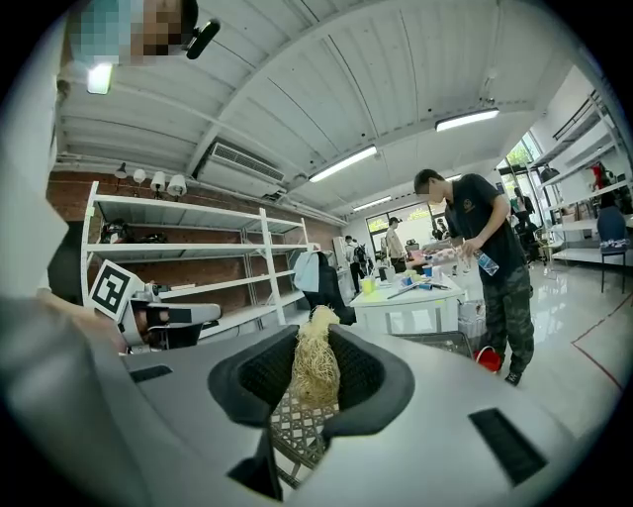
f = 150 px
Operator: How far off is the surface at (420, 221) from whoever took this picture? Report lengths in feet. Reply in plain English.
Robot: The surface at (420, 221) sits about 14.4 feet away.
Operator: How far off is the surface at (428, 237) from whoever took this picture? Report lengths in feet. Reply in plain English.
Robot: The surface at (428, 237) sits about 14.0 feet away.
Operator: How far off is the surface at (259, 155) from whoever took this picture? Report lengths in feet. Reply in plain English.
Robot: The surface at (259, 155) sits about 7.0 feet away.
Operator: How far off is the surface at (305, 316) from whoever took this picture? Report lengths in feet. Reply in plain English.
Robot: The surface at (305, 316) sits about 8.2 feet away.
